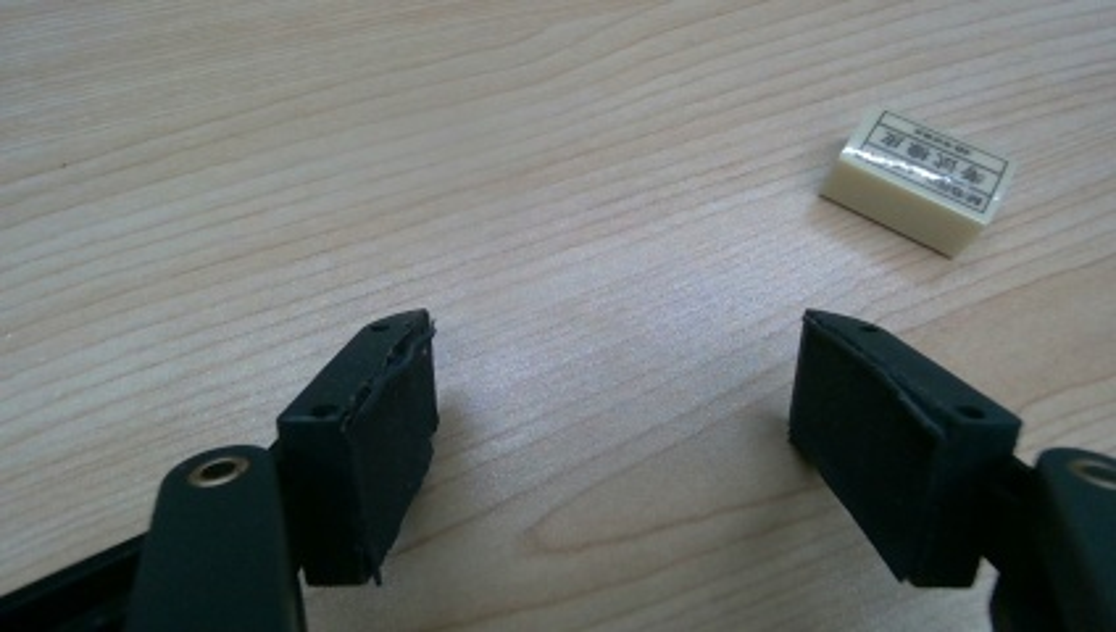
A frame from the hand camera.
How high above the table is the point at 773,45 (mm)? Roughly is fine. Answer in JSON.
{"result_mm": 0}
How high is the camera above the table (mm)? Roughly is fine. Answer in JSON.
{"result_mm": 103}
